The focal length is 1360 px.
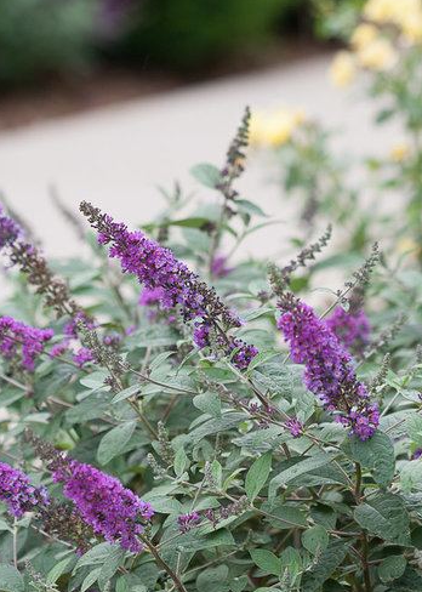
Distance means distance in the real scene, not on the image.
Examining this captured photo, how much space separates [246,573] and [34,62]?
7075mm

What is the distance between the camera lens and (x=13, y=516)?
2186 mm

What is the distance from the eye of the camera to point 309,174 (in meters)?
4.19

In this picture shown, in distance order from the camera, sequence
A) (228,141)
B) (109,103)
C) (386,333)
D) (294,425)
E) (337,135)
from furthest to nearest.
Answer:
(109,103), (228,141), (337,135), (386,333), (294,425)

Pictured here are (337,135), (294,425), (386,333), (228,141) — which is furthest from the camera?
(228,141)

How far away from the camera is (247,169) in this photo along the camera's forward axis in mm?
7315

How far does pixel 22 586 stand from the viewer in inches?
83.0

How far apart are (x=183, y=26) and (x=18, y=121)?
168 centimetres

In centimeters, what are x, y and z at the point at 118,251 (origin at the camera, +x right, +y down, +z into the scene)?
(-13, -6, 188)

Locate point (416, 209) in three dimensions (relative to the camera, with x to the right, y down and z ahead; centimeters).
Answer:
(60, -25, 398)

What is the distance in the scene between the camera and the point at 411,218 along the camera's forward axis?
158 inches

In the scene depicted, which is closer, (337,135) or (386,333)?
(386,333)

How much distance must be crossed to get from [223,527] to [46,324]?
31.6 inches

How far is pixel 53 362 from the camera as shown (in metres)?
2.39

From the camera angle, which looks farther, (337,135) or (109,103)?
(109,103)

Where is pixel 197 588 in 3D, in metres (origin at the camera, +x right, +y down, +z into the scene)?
(-0.02, 0.47, 2.17)

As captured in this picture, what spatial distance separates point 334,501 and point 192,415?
15.8 inches

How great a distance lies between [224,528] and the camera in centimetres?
206

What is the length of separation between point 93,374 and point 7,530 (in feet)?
1.01

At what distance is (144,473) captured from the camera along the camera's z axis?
8.22ft

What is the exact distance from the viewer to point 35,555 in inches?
90.3

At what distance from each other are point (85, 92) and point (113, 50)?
0.88 m
